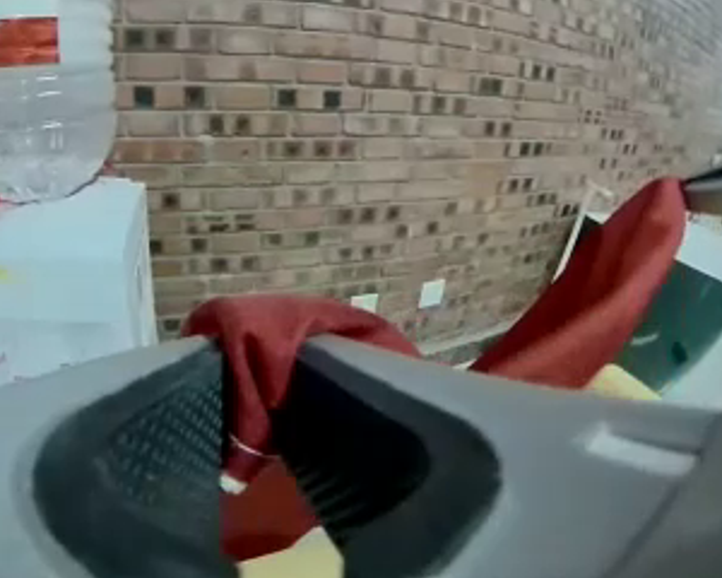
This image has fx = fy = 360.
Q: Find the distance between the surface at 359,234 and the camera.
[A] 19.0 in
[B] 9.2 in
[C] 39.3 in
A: [C] 39.3 in
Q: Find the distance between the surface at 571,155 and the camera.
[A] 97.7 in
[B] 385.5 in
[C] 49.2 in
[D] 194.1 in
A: [C] 49.2 in
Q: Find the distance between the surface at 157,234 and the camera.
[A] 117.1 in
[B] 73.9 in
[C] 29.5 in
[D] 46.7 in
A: [C] 29.5 in
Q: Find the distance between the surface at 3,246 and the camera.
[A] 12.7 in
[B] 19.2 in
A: [A] 12.7 in
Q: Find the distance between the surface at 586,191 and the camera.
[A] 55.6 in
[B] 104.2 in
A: [A] 55.6 in
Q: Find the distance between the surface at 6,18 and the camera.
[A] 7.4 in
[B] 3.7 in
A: [A] 7.4 in
